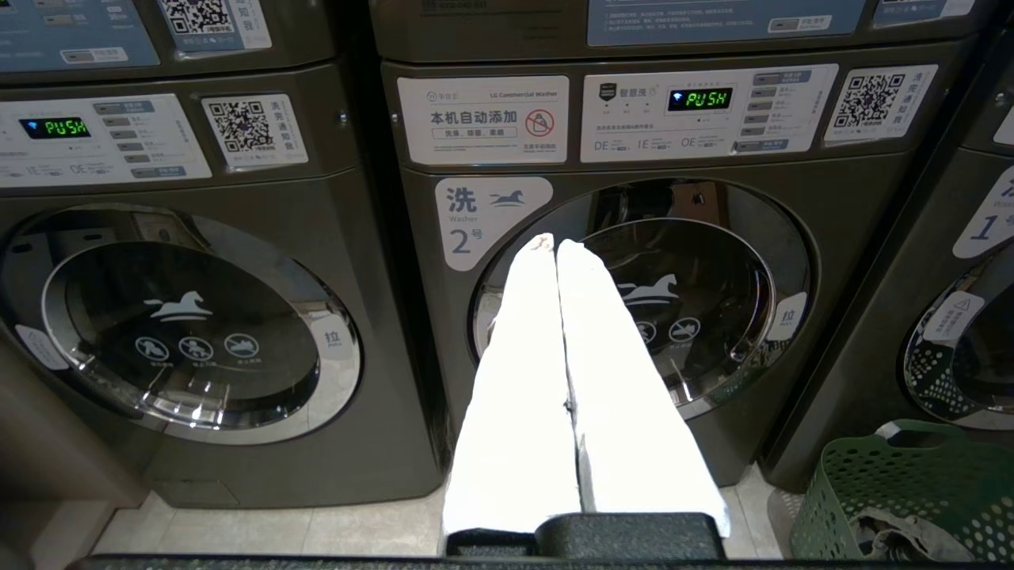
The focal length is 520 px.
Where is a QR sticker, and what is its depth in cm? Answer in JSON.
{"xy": [255, 125], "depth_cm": 61.1}
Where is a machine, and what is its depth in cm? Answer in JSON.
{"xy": [913, 361], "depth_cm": 88.1}
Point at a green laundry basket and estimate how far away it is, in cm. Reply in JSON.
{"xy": [945, 484], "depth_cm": 102.7}
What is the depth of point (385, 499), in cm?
122.2
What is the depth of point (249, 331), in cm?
84.8
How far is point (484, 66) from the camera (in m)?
0.561
